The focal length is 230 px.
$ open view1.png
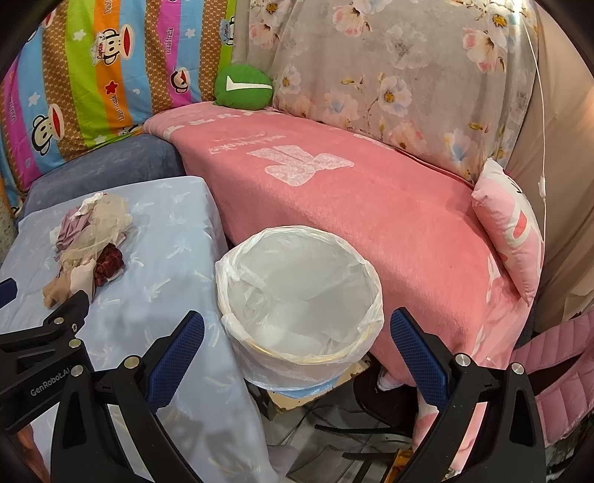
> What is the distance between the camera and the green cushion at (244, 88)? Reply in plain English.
Looking through the camera, the green cushion at (244, 88) is about 1027 millimetres away.
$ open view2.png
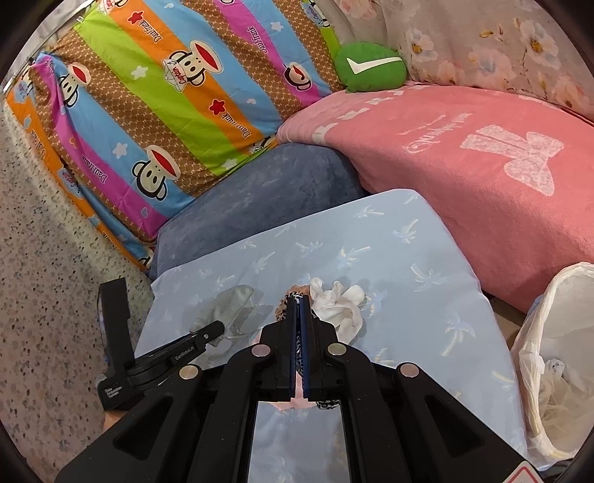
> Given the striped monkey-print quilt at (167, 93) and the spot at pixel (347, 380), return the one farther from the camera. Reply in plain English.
Checking the striped monkey-print quilt at (167, 93) against the spot at pixel (347, 380), the farther from the camera turns out to be the striped monkey-print quilt at (167, 93).
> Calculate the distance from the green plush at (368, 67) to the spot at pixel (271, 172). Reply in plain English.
The green plush at (368, 67) and the spot at pixel (271, 172) sit about 726 millimetres from each other.
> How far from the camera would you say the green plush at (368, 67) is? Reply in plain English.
Relative to the camera, the green plush at (368, 67) sits at a depth of 792 millimetres.
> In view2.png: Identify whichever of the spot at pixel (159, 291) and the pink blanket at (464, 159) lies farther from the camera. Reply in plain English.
Given the spot at pixel (159, 291) and the pink blanket at (464, 159), the farther one from the lens is the spot at pixel (159, 291).
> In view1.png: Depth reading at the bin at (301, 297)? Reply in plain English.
The bin at (301, 297) is at a depth of 515 millimetres.
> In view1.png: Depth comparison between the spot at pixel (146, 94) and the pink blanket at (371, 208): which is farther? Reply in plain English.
Of the spot at pixel (146, 94) and the pink blanket at (371, 208), the more remote from the camera is the spot at pixel (146, 94).
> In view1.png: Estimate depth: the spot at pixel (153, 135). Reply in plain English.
The estimated depth of the spot at pixel (153, 135) from the camera is 824 millimetres.
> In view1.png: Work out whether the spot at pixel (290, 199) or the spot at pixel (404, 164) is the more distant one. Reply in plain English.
Between the spot at pixel (290, 199) and the spot at pixel (404, 164), the greater distance from the camera belongs to the spot at pixel (404, 164).
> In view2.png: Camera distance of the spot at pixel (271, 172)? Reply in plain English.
The spot at pixel (271, 172) appears at a camera distance of 759 millimetres.
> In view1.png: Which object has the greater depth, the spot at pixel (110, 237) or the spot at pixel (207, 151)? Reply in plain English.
Of the two, the spot at pixel (110, 237) and the spot at pixel (207, 151), the farther is the spot at pixel (207, 151).
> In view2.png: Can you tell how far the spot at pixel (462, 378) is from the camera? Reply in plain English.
The depth of the spot at pixel (462, 378) is 159 millimetres.
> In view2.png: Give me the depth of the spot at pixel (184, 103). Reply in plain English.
The camera is separated from the spot at pixel (184, 103) by 656 millimetres.
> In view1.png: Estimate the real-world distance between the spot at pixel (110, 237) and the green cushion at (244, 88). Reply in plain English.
Taking depth into account, the spot at pixel (110, 237) and the green cushion at (244, 88) are 1161 millimetres apart.
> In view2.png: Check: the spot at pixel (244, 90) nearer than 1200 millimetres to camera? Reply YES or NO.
YES
